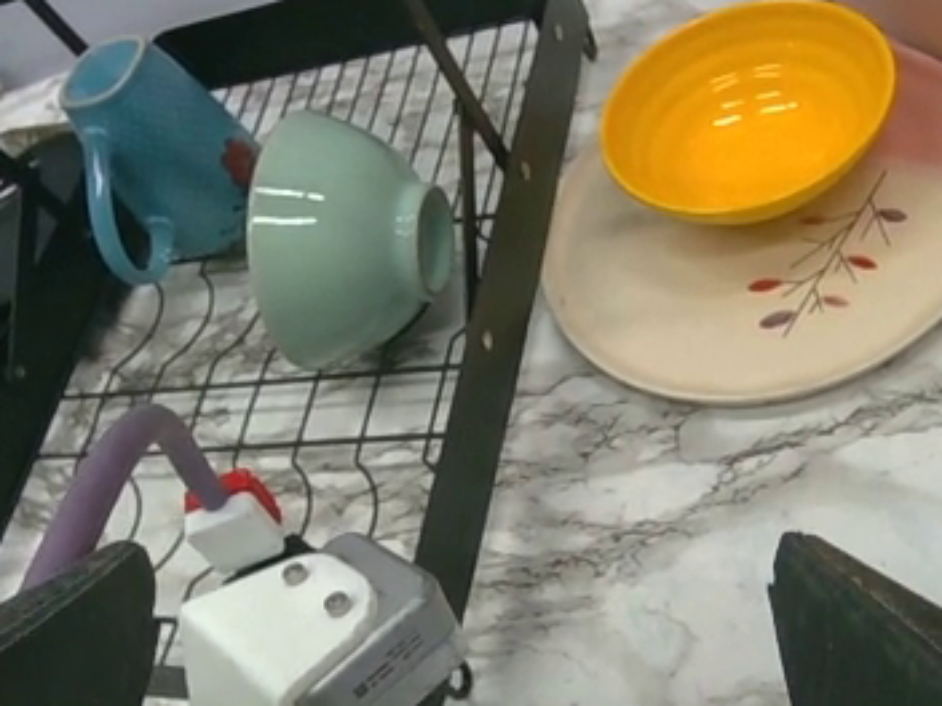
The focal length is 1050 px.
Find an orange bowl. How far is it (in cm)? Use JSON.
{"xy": [750, 105], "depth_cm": 48.5}
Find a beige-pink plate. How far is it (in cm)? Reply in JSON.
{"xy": [817, 300], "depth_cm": 44.5}
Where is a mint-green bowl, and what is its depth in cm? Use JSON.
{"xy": [341, 233], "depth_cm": 44.5}
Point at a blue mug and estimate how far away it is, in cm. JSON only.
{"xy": [151, 153], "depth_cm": 54.6}
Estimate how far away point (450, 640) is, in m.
0.244
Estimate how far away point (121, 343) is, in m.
0.632
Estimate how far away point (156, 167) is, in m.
0.549
